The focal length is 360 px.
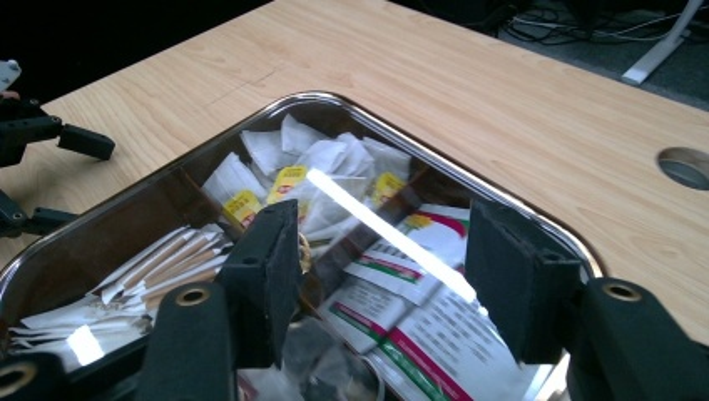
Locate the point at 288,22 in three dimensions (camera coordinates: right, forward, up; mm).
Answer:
(-90, 501, 249)

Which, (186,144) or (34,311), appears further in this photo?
(186,144)

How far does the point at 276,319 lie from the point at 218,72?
0.424m

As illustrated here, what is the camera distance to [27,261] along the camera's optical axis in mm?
208

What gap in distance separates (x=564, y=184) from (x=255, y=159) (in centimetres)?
24.7

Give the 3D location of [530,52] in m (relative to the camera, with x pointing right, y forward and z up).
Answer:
(0.206, 0.418, 0.173)

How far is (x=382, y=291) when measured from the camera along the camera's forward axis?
201mm

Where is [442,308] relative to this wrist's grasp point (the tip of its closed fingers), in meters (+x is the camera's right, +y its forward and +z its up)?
(0.036, 0.071, -0.046)

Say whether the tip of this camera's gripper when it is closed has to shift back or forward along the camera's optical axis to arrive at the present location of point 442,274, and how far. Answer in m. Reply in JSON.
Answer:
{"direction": "forward", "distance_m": 0.078}

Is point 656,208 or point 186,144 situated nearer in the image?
point 656,208

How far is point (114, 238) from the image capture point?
0.242 m

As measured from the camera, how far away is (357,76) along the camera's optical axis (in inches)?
16.09

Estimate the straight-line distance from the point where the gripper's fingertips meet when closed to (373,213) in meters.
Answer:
0.114

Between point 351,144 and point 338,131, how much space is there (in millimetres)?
36

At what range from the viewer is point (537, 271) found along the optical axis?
71 millimetres

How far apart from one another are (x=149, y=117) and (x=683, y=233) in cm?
48.5

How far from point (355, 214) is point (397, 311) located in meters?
0.066

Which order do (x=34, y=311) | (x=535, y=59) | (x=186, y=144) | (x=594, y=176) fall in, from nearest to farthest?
(x=34, y=311)
(x=594, y=176)
(x=186, y=144)
(x=535, y=59)

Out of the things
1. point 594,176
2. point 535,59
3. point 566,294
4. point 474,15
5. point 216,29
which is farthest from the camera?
point 474,15

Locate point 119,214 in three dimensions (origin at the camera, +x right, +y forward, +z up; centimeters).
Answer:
(-15.3, 23.7, -0.9)

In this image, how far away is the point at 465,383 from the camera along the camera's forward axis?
164 millimetres

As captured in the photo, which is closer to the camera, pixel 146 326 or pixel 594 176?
pixel 146 326

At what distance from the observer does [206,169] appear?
26.3 centimetres

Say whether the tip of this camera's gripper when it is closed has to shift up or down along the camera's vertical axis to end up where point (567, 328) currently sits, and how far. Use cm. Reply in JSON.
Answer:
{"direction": "down", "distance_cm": 1.7}

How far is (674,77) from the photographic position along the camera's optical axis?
4.744 ft

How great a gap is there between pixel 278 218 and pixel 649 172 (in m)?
0.336

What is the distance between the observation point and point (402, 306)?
187mm
